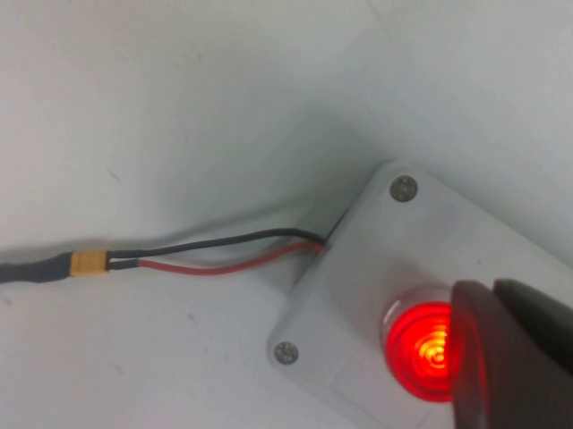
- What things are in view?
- A pale box with screws, a lit red button or lamp, red and black wires, a yellow connector, a dark cable and part of a dark gripper.
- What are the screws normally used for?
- They're normally used to fasten parts together.
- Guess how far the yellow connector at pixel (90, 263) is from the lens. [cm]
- About 23.3 centimetres
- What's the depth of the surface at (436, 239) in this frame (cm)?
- About 15.3 centimetres
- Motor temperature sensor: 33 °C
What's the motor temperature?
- The motor temperature is 33 °C.
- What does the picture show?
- A pale box with a glowing red light sits on a white surface, with wires running from its side and a dark gripper at the lower right.
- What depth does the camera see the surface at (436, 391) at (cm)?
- About 14.8 centimetres
